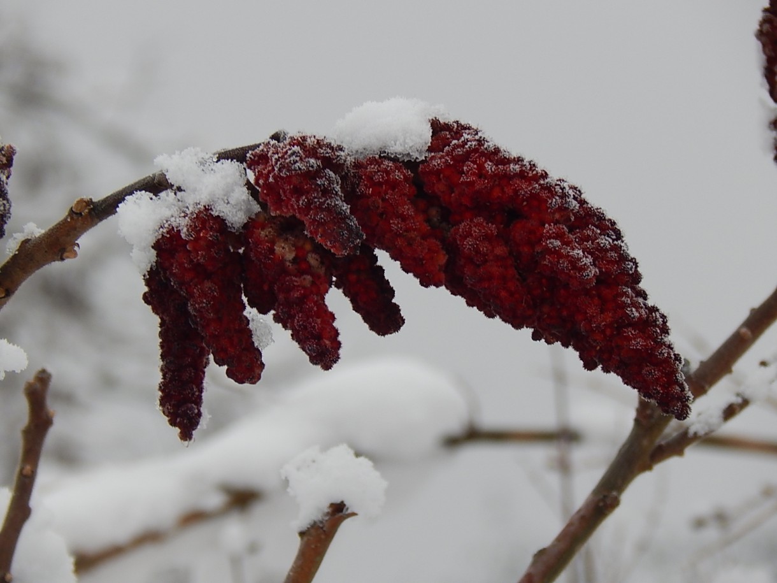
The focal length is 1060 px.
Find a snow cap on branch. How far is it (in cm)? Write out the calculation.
Position in the image: (185, 201)
Endpoints: (121, 233), (244, 169)
Apparent span = sqrt((244 - 121)^2 + (233 - 169)^2) = 139 px
True span ≈ 4.0 cm
Distance from the camera = focal length * true span / apparent span = 1060 * 4.0 / 139 = 30.5 cm
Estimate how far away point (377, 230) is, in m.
0.301
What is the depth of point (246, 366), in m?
0.303
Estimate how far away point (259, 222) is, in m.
0.305
